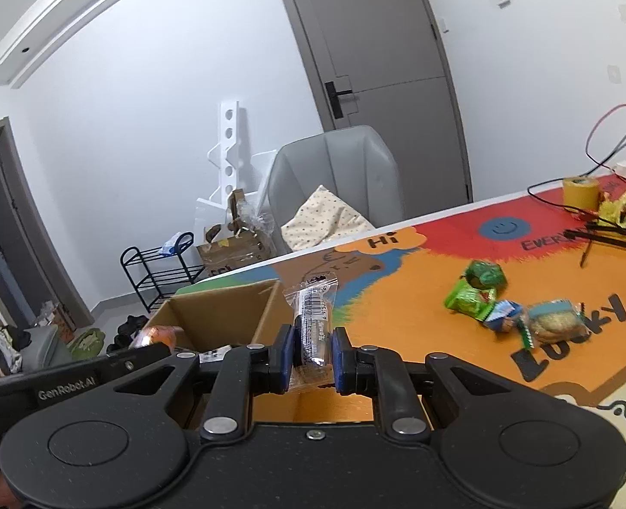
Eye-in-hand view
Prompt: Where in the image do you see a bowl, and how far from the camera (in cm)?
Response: bowl not visible

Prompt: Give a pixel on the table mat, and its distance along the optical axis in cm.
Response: (414, 325), 36 centimetres

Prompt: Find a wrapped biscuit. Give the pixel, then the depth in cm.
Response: (554, 327), 25 centimetres

